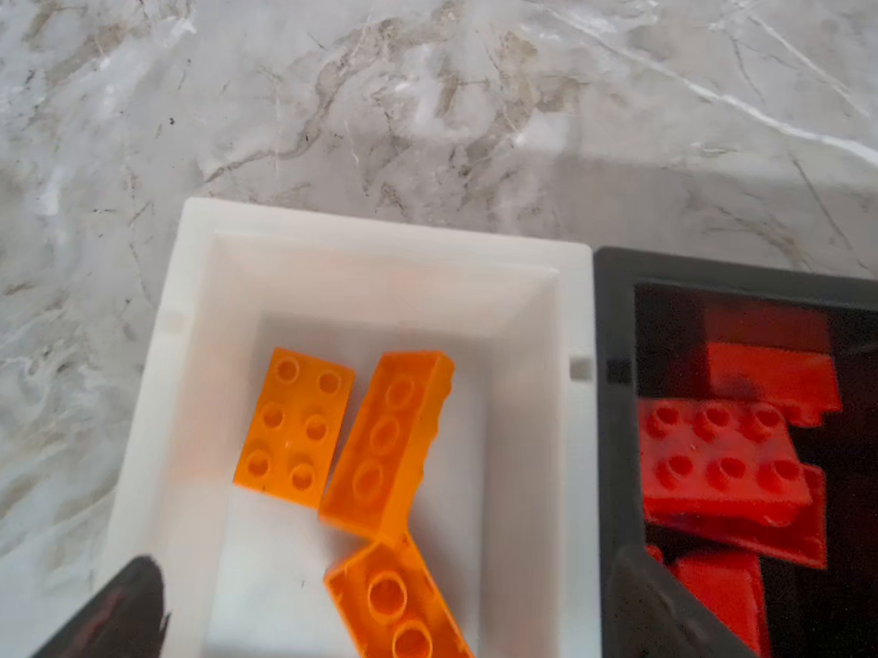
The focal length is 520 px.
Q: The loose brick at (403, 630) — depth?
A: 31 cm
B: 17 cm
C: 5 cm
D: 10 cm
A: B
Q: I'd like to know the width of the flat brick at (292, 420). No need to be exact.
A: 3 cm
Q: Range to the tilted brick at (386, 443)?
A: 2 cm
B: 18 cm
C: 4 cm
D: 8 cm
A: B
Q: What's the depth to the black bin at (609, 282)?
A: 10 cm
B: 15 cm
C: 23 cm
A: B
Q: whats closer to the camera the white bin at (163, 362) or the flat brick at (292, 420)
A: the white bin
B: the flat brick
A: A
